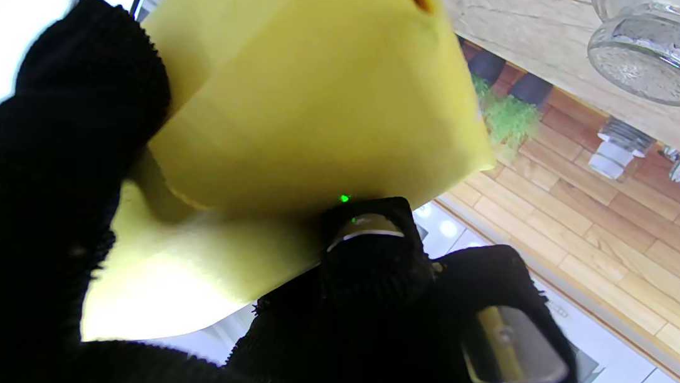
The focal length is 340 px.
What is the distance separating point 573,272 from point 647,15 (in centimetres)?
43.6

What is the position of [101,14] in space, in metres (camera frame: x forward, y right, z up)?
(0.064, -0.044, 0.033)

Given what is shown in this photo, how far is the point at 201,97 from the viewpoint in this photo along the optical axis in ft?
0.236

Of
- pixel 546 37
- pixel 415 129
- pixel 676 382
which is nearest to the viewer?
pixel 415 129

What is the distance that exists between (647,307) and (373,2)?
1.957 feet

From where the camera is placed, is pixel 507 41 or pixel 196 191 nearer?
pixel 196 191

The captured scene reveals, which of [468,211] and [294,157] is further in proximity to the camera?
[468,211]

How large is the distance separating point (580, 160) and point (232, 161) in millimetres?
569

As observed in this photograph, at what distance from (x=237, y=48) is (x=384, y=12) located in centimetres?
3.0

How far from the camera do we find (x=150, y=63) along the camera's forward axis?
7.1cm

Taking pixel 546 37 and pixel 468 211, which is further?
pixel 468 211

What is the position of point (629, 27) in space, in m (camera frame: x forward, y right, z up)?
(0.158, 0.137, 0.078)

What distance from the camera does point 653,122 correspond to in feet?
1.128

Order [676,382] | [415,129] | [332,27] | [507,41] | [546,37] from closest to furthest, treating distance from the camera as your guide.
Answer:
1. [332,27]
2. [415,129]
3. [546,37]
4. [507,41]
5. [676,382]

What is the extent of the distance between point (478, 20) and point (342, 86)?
37.7 cm

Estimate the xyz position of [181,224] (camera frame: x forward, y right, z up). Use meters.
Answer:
(0.087, -0.040, -0.008)

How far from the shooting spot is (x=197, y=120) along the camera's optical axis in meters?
0.074

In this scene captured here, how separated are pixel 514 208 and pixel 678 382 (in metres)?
0.301

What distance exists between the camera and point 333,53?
0.233 feet

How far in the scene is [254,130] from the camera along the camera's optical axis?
0.077 metres

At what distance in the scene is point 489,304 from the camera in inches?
2.48

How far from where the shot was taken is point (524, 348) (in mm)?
58

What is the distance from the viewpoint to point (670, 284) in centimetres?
44.3
